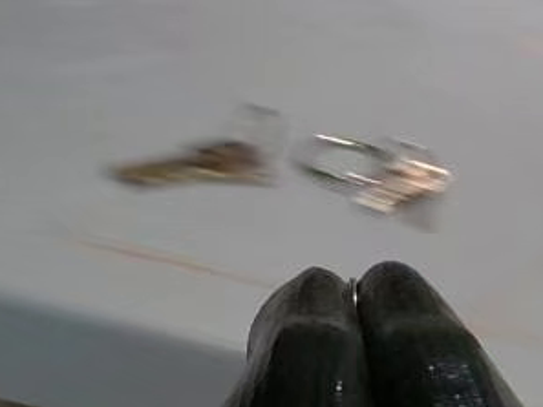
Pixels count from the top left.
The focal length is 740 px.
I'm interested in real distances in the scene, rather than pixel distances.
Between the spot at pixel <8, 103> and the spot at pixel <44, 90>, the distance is 0.02 meters.
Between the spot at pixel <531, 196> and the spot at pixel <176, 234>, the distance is 0.15 meters.
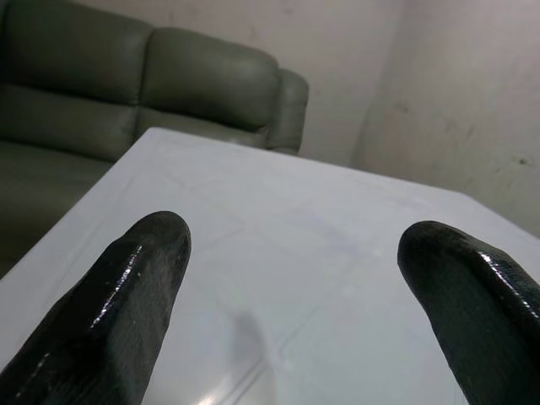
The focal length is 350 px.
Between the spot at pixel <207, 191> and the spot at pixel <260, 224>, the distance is 0.10 meters.
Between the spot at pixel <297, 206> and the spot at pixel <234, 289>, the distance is 0.24 meters.
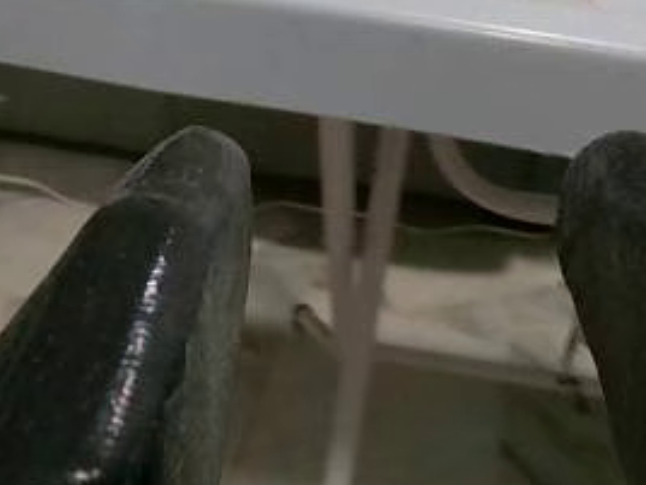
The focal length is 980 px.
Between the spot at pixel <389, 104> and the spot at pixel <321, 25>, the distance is 0.04 meters.
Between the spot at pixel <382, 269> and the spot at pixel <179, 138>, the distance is 0.76 meters.
